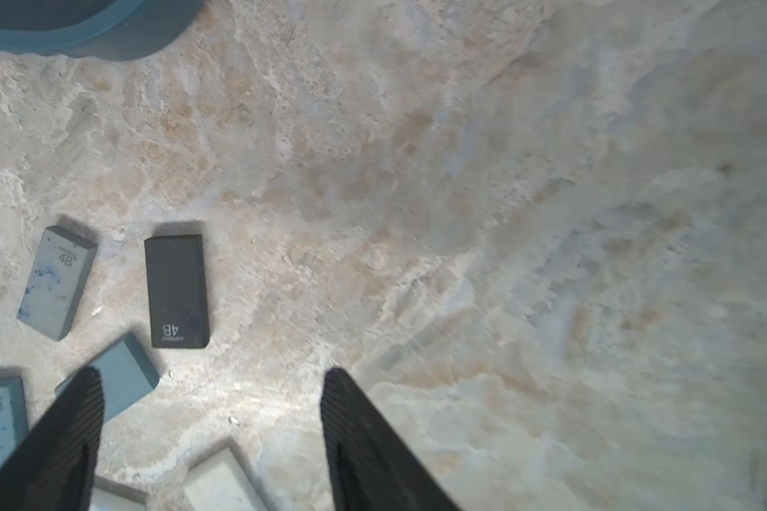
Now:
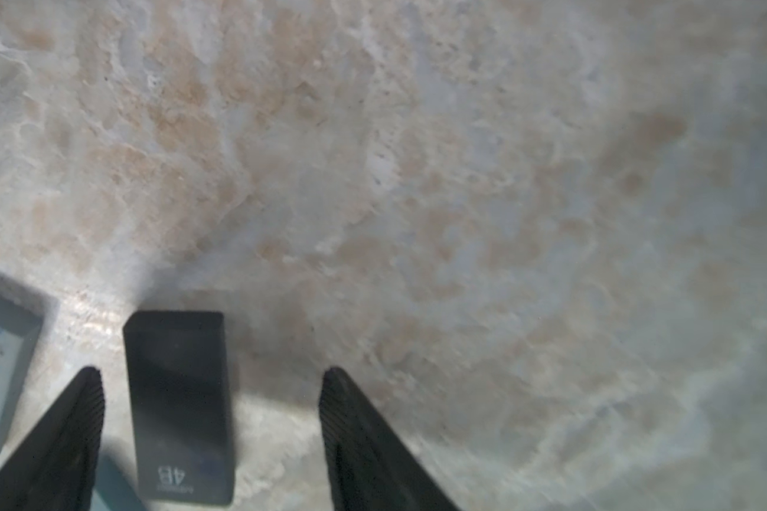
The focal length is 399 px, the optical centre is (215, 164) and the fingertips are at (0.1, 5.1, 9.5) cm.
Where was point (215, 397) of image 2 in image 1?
[197, 282]
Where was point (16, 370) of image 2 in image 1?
[82, 273]
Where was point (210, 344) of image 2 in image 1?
[192, 246]
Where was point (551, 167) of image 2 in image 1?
[369, 143]
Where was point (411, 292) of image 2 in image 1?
[304, 216]
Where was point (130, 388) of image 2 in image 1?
[148, 284]
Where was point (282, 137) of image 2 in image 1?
[231, 133]
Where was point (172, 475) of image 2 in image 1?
[171, 329]
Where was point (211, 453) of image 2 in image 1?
[193, 313]
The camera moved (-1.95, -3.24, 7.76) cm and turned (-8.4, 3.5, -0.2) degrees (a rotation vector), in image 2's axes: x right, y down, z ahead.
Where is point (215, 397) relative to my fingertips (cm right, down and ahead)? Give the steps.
In image 1: (197, 282)
Lens distortion: small
Corrected for the turn = (197, 282) rotated by (8.4, -3.5, 0.2) degrees = (173, 221)
Disparity in y = 221 - 397 = -176 px
Pixels from centre = 221 - 164 = 57 px
Depth = (focal length * move down - pixels from centre * move ahead) / disparity = (399 * (-3.24) - 57 * 7.76) / (-176) = (-1292.76 - 442.32) / (-176) = -1735.08 / (-176) = 9.9 cm
Right of the camera ~ 0.0 cm
Down from the camera ~ 5.4 cm
Offset = (right, down, depth) - fingertips = (0.0, 5.4, 9.9) - (0.1, 5.1, 9.5) = (-0.1, 0.3, 0.4) cm
Would closing now pinch that exact spot? yes
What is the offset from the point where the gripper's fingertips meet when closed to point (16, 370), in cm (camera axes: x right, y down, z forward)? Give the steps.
In image 1: (82, 273)
Lens distortion: small
Corrected for the turn = (82, 273) rotated by (8.4, -3.5, 0.2) degrees = (58, 213)
Disparity in y = 213 - 370 = -157 px
Pixels from centre = 213 - 164 = 49 px
Depth = (focal length * move down - pixels from centre * move ahead) / disparity = (399 * (-3.24) - 49 * 7.76) / (-157) = (-1292.76 - 380.24) / (-157) = -1673 / (-157) = 10.7 cm
Right of the camera ~ -5.3 cm
Down from the camera ~ 5.1 cm
Offset = (right, down, depth) - fingertips = (-5.3, 5.1, 10.7) - (0.1, 5.1, 9.5) = (-5.4, 0.0, 1.2) cm
Would closing now pinch that exact spot? no
